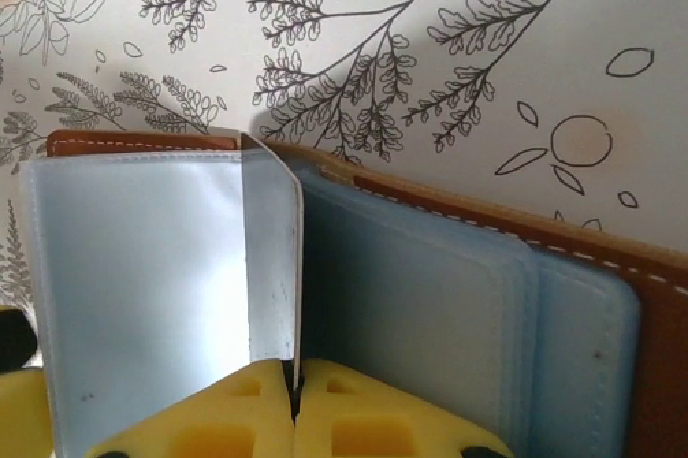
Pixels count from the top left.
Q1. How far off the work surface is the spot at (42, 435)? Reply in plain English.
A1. Its height is 4.6 centimeters.

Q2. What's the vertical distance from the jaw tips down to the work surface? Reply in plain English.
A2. The drop is 3.0 centimeters.

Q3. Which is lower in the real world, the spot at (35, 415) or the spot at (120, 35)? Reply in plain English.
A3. The spot at (120, 35) is lower.

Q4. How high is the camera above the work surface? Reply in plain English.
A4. It's 9.9 centimeters up.

